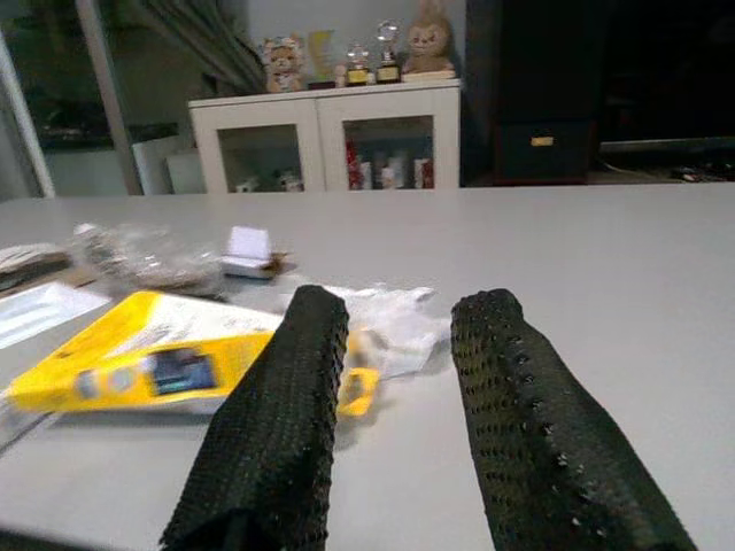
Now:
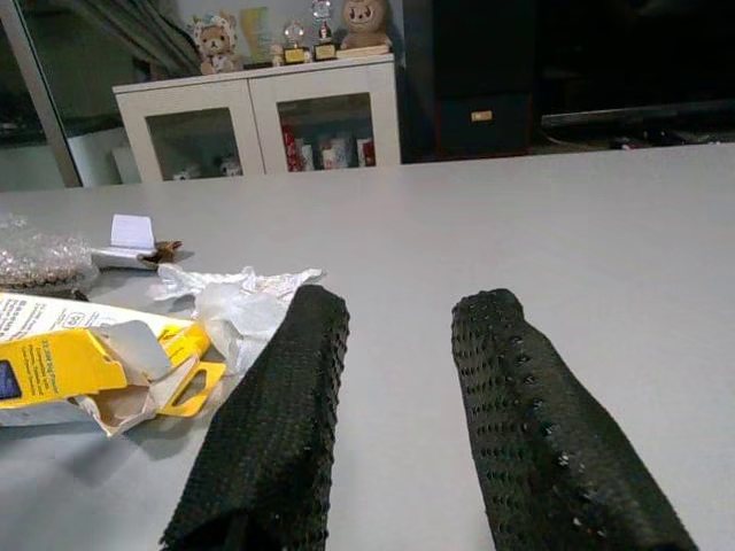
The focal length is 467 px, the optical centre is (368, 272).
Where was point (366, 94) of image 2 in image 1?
[430, 117]
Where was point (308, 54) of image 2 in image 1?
[371, 75]
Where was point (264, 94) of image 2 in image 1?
[330, 113]
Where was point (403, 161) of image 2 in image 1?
[462, 184]
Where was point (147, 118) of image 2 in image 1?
[217, 132]
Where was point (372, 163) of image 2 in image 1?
[430, 184]
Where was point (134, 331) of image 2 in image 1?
hidden
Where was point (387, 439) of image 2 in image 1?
hidden
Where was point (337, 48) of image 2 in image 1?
[399, 71]
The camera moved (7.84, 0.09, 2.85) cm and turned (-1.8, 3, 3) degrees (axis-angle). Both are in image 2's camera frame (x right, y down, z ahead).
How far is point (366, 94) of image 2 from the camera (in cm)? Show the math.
Match in image 1: (430, 117)
Lens distortion: small
Corrected for the turn = (430, 117) rotated by (1.8, -3, -3) degrees = (397, 99)
Disparity in x = 397 - 366 = 31 px
Pixels from centre = 397 - 368 = 29 px
Depth = (focal length × move right - pixels from centre × move ahead) / disparity = (467 × 7.84 - 29 × 2.85) / 31 = (3661.28 - 82.65) / 31 = 3578.63 / 31 = 115.4 cm
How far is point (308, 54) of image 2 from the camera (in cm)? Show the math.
Match in image 1: (371, 75)
Lens distortion: small
Corrected for the turn = (371, 75) rotated by (1.8, -3, -3) degrees = (336, 58)
Disparity in x = 336 - 308 = 28 px
Pixels from centre = 336 - 368 = -32 px
Depth = (focal length × move right - pixels from centre × move ahead) / disparity = (467 × 7.84 - (-32) × 2.85) / 28 = (3661.28 - (-91.2)) / 28 = 3752.48 / 28 = 134.0 cm
